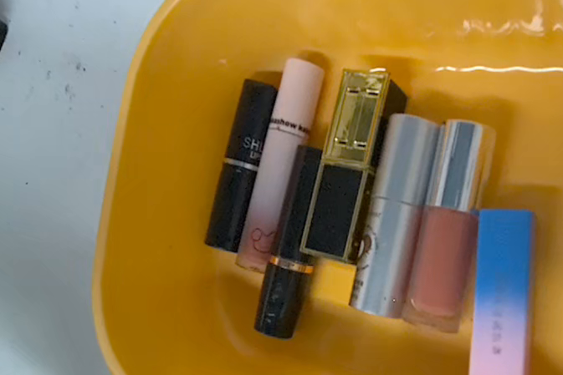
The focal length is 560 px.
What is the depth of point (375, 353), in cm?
24.0
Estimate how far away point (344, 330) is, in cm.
24.7
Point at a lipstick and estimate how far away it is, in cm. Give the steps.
Pixel: (230, 208)
Edge pixels: (220, 248), (260, 83)
Size in the image = sqrt((260 - 220)^2 + (248 - 83)^2) = 170 px
True size ≈ 7.3 cm
Distance = focal length * true size / size in the image = 560 * 7.3 / 170 = 24.0 cm
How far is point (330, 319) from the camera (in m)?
0.251
